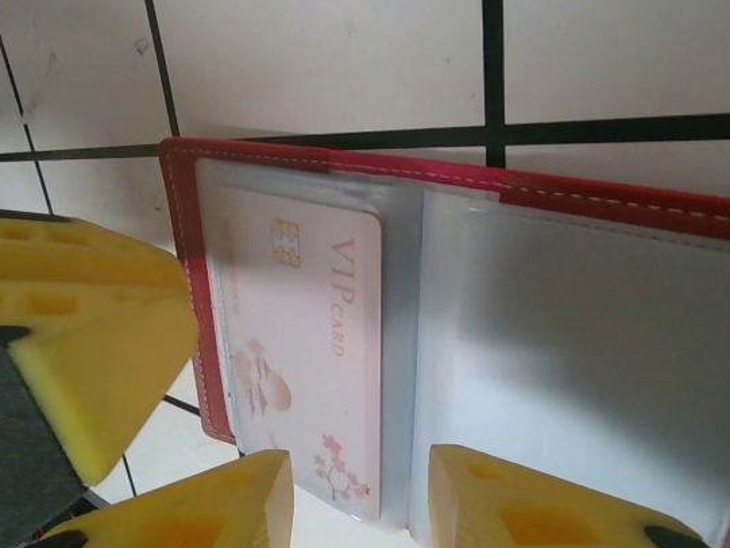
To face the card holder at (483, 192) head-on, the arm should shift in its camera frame up.
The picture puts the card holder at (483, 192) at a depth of 10.0 cm.
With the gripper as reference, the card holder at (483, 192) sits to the right.
